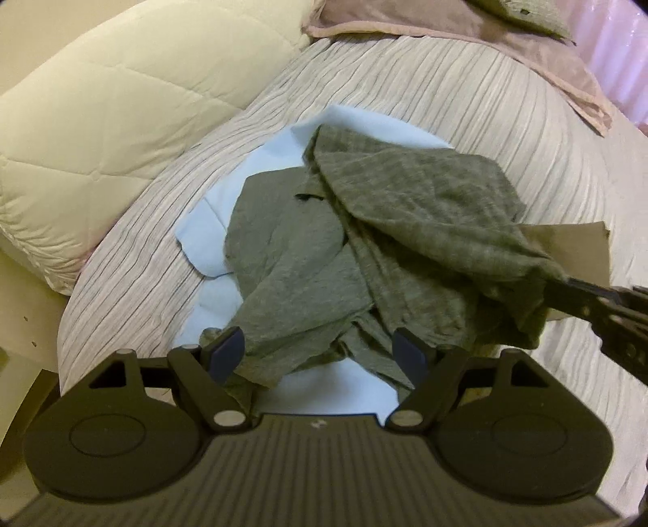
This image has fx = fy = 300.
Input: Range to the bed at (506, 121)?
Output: 31.7 cm
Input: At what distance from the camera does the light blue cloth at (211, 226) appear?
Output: 29.1 cm
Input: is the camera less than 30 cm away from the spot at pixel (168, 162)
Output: nope
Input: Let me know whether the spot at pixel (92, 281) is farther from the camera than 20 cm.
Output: yep
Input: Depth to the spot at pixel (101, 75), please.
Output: 28.4 cm
